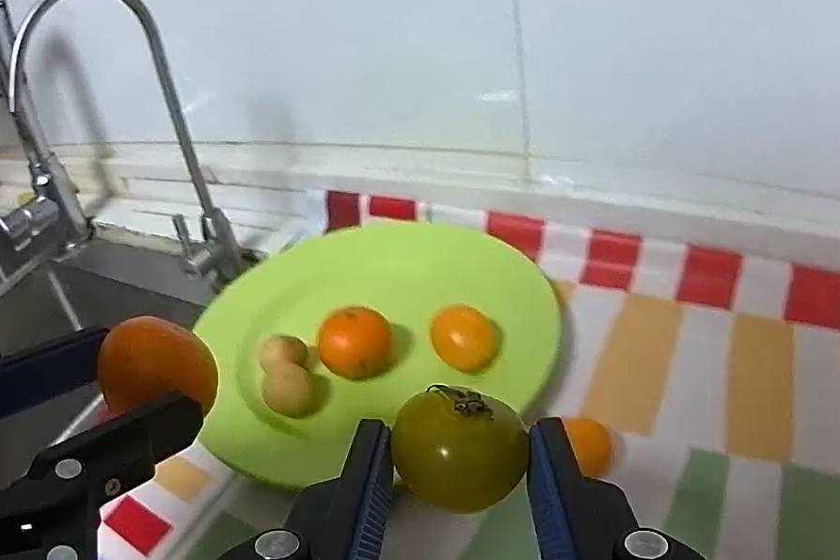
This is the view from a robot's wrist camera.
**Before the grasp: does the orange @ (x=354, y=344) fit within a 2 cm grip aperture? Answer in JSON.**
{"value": false}

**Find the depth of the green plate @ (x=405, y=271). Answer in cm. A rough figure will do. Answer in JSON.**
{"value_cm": 38}

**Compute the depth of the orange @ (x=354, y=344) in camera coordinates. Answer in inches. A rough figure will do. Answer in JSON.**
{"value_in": 11}

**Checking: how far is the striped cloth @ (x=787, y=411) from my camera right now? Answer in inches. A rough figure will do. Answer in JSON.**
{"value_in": 10}

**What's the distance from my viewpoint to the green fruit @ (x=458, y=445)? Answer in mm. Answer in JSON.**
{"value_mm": 112}

